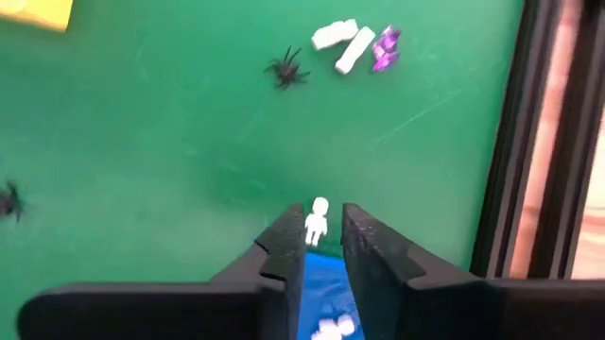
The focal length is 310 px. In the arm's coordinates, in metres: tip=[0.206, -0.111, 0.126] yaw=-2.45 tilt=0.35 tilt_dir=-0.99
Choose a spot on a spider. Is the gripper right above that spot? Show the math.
Spider: at (285, 67)
Spot straight below the gripper: (307, 190)
Offset right in the image ≈ -0.019 m
Offset up in the image ≈ 0.096 m
Image right, in the arm's axes = (cos(yaw), sin(yaw)) = (cos(-2.45), sin(-2.45)) = (-0.770, -0.638)
Image up, in the arm's axes = (-sin(yaw), cos(yaw)) = (0.638, -0.770)
Move = offset right * image right + offset up * image up = -0.019 * (-0.770, -0.638) + 0.096 * (0.638, -0.770) = (0.076, -0.062) m
Target = tip + move = (0.206, -0.111) + (0.076, -0.062) = (0.282, -0.173) m
Length of the move = sqrt(0.076^2 + (-0.062)^2) = 0.098 m
Lined up (within 0.02 m)? 0.098 >= 0.02, so no
